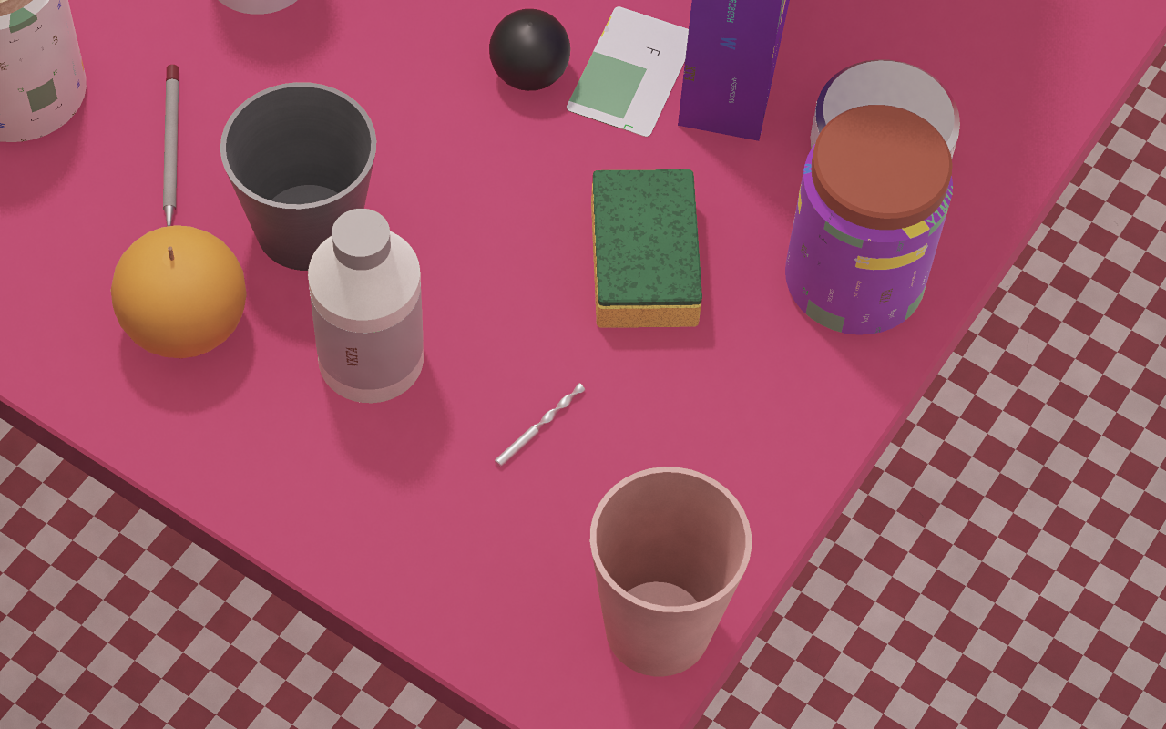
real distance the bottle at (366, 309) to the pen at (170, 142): 23 cm
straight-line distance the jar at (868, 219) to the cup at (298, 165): 34 cm
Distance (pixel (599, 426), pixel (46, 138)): 38 cm
